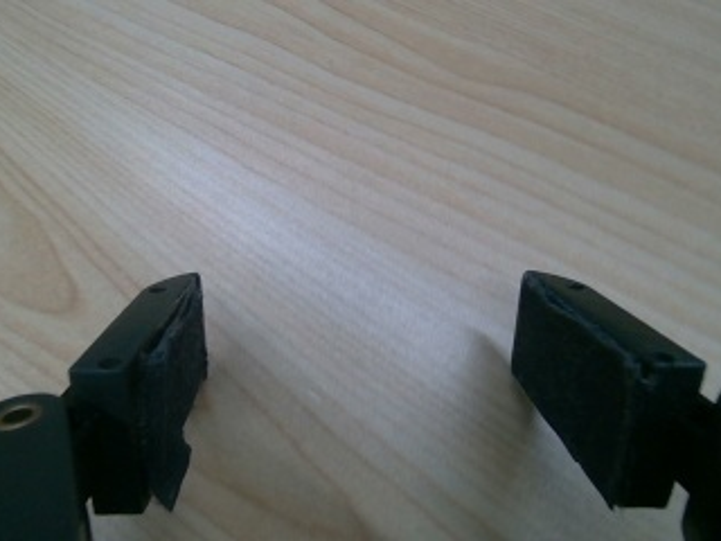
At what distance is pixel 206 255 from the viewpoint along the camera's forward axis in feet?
0.38

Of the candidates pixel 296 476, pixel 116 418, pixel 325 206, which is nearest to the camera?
pixel 116 418

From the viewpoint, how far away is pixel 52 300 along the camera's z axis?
0.11 m

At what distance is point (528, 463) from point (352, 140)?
0.297 ft

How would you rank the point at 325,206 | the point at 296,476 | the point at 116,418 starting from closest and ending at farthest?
1. the point at 116,418
2. the point at 296,476
3. the point at 325,206

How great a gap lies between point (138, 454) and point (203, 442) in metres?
0.04

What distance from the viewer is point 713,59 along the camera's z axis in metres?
0.17

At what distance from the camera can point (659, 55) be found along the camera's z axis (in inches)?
6.48

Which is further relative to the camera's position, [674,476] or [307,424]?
[307,424]

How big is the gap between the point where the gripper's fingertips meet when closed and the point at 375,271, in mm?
9

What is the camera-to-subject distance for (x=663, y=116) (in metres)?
0.15

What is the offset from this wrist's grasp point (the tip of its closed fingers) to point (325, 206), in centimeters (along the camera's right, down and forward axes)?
(-0.8, -2.3, 1.3)

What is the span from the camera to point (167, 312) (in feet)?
0.24

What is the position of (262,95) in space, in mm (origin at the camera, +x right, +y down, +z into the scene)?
(-29, -52, 143)

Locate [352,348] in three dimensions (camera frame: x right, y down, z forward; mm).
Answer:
(-2, 17, 109)

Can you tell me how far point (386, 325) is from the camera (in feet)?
0.37

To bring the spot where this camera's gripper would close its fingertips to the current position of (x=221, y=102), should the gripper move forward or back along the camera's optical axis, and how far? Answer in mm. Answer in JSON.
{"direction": "forward", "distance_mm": 28}

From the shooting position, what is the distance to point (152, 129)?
0.13 metres

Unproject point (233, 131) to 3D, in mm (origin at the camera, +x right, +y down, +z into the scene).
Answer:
(-36, -39, 135)

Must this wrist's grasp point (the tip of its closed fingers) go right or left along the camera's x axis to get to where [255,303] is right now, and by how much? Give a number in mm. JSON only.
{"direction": "left", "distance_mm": 23}

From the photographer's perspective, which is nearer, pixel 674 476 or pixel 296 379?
pixel 674 476

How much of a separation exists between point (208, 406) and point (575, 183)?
10.9 centimetres

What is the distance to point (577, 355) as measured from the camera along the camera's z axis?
3.03 inches

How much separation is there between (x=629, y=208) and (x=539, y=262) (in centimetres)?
3.1

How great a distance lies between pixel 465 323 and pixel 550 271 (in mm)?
26

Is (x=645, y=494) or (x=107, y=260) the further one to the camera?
(x=107, y=260)
